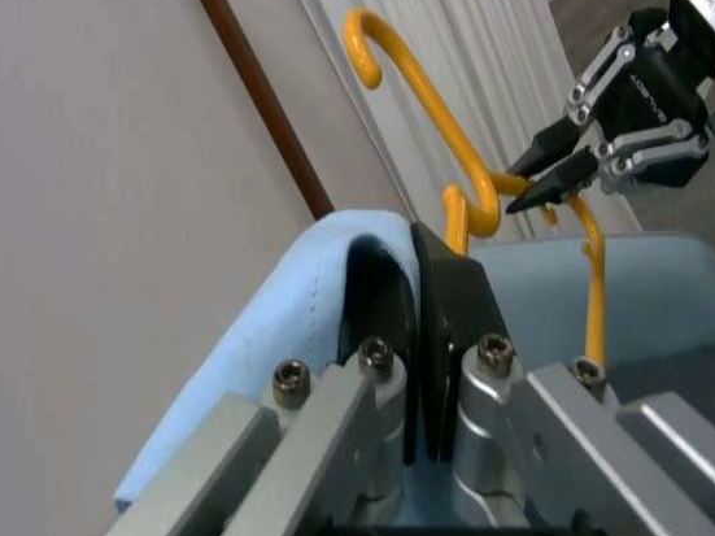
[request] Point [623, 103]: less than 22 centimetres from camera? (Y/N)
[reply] N
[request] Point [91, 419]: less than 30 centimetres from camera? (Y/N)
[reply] N
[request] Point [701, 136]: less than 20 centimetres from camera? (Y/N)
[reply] N
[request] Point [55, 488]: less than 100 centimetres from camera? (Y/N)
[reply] Y
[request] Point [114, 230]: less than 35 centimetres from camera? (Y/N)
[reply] N
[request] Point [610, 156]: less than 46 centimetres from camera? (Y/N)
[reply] Y
